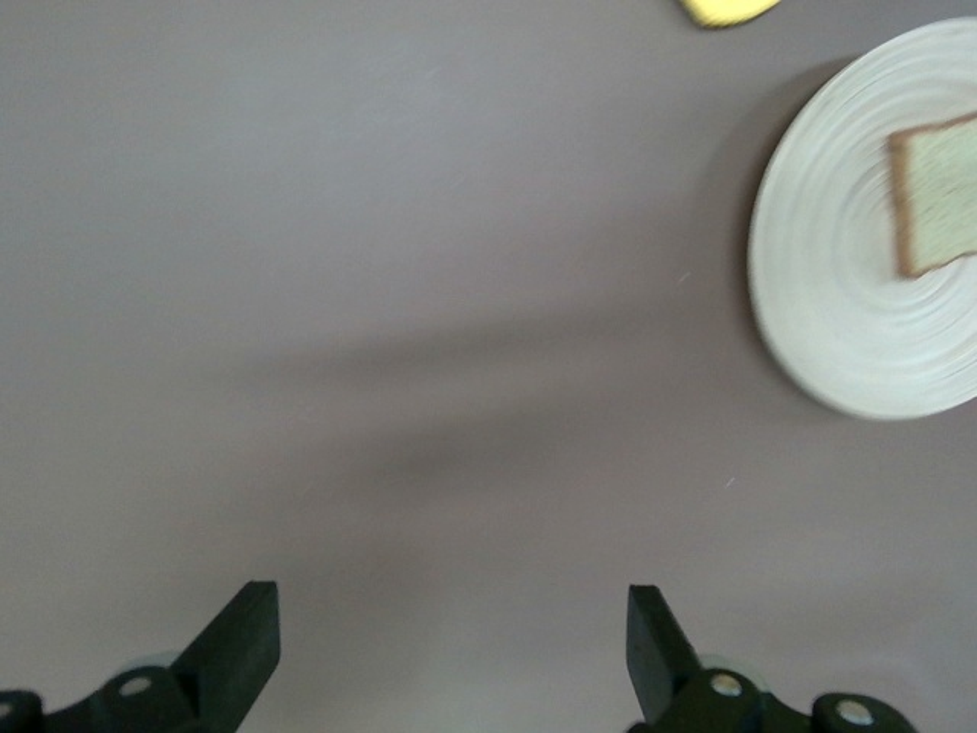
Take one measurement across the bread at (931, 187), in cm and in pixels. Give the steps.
True span ≈ 11.5 cm
Edges: (931, 124), (931, 269)
Span in the image = 269 - 124 = 145 px
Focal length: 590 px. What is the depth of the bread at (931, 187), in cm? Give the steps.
Distance from the camera = focal length × true span / span in the image = 590 × 11.5 / 145 = 46.8 cm
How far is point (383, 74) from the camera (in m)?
0.403
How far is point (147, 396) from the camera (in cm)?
43.6
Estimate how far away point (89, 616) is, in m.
0.476
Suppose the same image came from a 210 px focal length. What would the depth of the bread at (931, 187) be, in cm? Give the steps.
Distance from the camera = focal length × true span / span in the image = 210 × 11.5 / 145 = 16.7 cm
